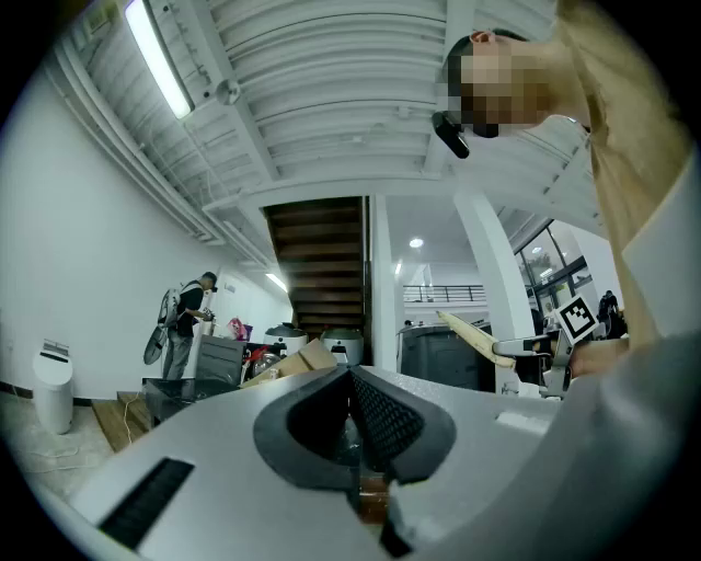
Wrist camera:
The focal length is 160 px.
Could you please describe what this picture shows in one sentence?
A fisheye view from a gripper shows a white-walled indoor space with a staircase, a person close by on the right whose face is pixelated, another person standing in the background on the left, and assorted boxes and equipment.
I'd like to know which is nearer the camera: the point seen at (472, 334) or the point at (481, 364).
point seen at (472, 334)
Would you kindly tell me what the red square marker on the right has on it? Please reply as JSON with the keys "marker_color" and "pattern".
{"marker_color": "black and white, not red", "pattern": "a blocky square code"}
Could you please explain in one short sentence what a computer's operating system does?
An operating system manages a computer's hardware and lets other programs run on it.
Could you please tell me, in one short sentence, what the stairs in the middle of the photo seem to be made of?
The stairs appear to be made of dark brown wood.
